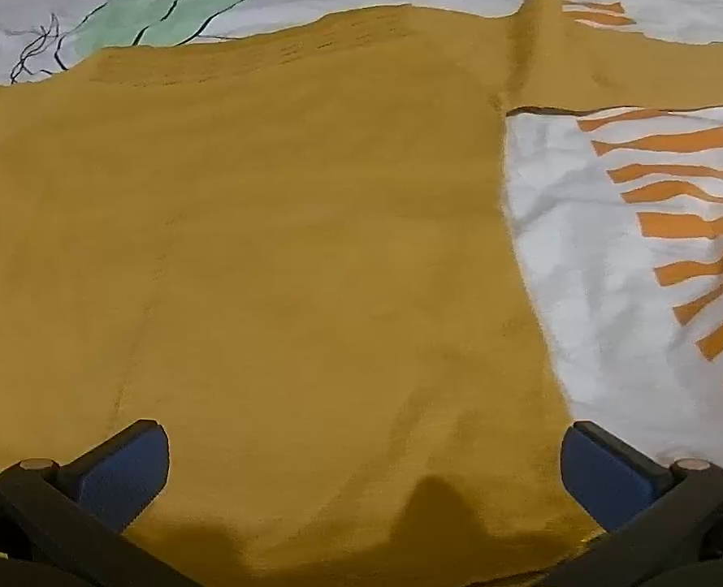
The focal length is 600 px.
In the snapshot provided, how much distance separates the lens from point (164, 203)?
33.4 cm

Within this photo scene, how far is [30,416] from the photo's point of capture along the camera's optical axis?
0.788 feet

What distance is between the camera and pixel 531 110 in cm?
36.0

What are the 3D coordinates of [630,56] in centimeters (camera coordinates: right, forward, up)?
(20.1, 39.6, 17.7)

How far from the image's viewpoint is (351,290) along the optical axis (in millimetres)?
269

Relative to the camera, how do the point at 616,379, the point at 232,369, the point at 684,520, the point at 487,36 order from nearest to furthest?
the point at 684,520, the point at 616,379, the point at 232,369, the point at 487,36

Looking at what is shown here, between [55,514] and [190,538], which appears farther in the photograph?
[190,538]

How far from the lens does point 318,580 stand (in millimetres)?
179

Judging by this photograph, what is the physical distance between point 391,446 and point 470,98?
24.6 centimetres

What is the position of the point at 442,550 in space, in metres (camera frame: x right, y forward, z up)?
(0.026, 0.182, -0.083)

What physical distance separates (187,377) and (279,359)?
4.0 cm

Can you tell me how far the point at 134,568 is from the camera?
6.2 centimetres

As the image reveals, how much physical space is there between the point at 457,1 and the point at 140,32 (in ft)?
0.994

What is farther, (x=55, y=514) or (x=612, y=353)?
(x=612, y=353)

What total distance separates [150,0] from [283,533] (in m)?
0.606

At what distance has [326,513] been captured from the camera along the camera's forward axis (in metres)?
0.197

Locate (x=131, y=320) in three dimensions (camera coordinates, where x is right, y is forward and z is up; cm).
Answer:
(-10.9, 27.4, -1.3)

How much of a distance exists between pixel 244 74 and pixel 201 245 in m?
0.180

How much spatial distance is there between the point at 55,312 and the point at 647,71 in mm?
411

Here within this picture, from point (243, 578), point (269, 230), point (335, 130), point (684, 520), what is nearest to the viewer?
point (684, 520)

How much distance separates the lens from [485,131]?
0.346 metres

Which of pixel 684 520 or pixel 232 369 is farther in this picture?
pixel 232 369

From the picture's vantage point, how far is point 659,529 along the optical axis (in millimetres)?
68
